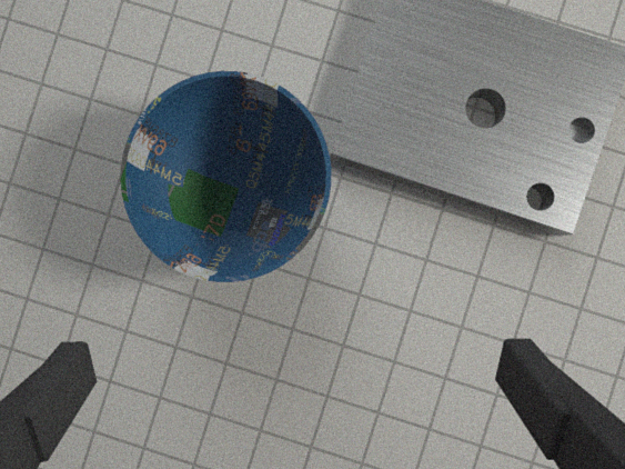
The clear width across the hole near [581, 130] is 0.02 meters.
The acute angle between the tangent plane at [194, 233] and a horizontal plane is 45°.
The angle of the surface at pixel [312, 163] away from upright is 23°.
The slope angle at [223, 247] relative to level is 44°.
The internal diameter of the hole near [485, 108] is 0.03 meters.
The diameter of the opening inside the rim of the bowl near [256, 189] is 0.12 meters.
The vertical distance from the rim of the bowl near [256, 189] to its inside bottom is 0.06 meters.
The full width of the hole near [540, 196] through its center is 0.02 meters.
